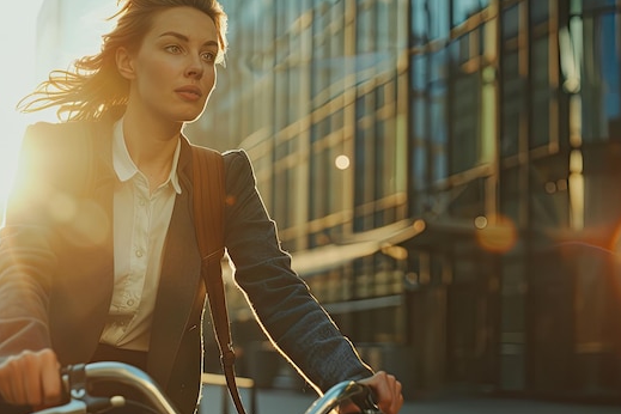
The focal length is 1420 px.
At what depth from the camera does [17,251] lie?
9.25ft

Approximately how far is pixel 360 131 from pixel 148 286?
29485 millimetres

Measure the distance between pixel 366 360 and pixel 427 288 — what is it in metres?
1.85

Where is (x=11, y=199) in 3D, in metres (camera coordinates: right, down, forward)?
(-0.64, -0.02, 3.01)

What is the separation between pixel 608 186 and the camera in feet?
81.4

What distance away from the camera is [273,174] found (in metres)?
39.9

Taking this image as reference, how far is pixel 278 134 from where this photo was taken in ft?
128

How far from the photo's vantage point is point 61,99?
337 cm

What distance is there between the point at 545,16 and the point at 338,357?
2305 cm

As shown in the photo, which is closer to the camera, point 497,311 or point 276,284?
point 276,284

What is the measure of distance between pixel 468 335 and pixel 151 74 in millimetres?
24432

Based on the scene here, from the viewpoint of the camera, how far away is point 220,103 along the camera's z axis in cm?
4576

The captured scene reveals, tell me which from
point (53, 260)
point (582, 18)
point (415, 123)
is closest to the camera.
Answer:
point (53, 260)

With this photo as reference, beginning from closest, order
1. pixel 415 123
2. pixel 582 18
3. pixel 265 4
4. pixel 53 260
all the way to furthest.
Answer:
pixel 53 260
pixel 582 18
pixel 415 123
pixel 265 4

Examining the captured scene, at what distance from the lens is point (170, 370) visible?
308 cm

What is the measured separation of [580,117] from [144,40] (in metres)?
22.2

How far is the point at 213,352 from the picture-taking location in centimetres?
3560

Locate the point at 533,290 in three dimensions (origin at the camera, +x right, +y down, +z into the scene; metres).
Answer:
(4.02, 1.50, 25.63)

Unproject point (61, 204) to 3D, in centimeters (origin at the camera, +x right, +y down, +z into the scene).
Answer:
(-53, -1, 303)

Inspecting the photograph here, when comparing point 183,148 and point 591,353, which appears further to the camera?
point 591,353

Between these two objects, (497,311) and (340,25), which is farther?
(340,25)

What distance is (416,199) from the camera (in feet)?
96.2

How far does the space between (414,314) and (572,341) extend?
121 inches
